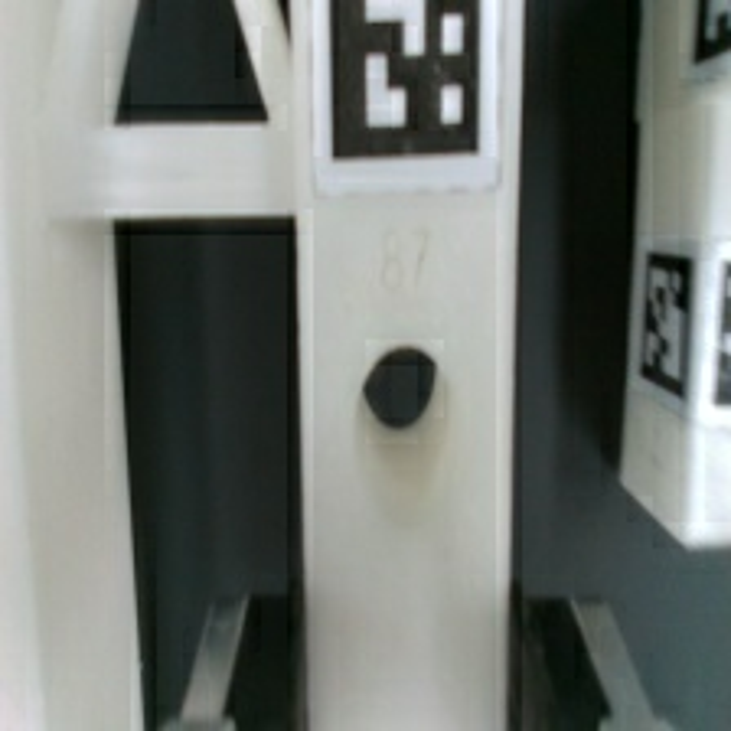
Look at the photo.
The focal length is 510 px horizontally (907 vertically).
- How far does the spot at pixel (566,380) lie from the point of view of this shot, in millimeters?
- It's 154 millimeters away.
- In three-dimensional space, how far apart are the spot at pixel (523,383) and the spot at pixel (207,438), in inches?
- Roughly 3.8 inches.
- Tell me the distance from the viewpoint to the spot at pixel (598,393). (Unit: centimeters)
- Roughly 15.4 centimeters.
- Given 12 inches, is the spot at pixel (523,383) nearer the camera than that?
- yes
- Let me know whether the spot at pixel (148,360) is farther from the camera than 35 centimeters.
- no
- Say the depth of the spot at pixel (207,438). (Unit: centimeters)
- It's roughly 15.8 centimeters from the lens.
